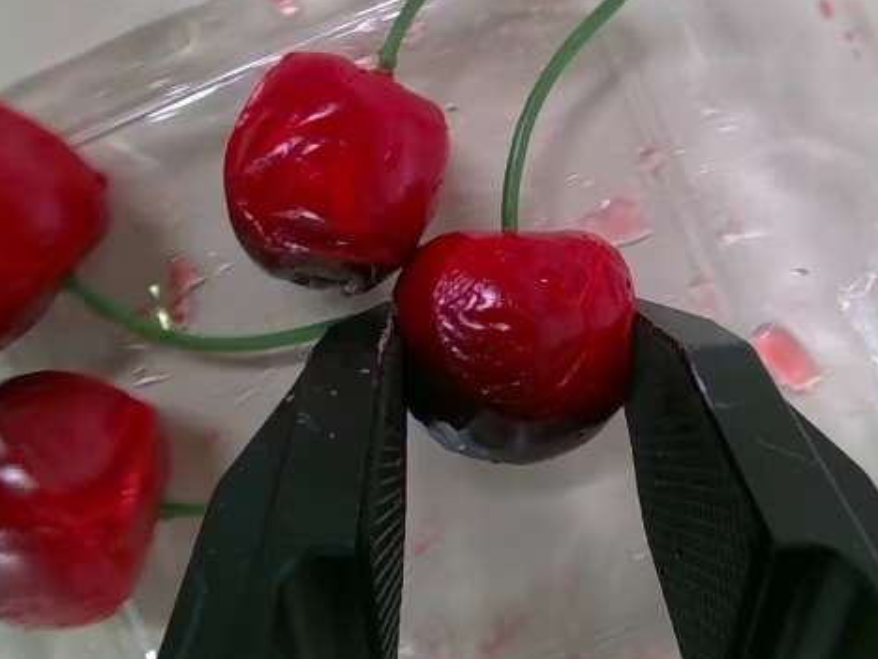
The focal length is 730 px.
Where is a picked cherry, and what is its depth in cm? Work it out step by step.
Location: (513, 318)
Endpoints: (512, 234), (516, 463)
Span in pixels = sqrt((516 - 512)^2 + (463 - 234)^2) = 229 px
True span ≈ 2.7 cm
Distance = focal length * true span / span in pixels = 730 * 2.7 / 229 = 8.6 cm
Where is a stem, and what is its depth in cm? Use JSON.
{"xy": [250, 342], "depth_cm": 11.0}
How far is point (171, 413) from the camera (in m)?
0.110
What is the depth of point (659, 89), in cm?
11.2
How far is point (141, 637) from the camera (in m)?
0.111
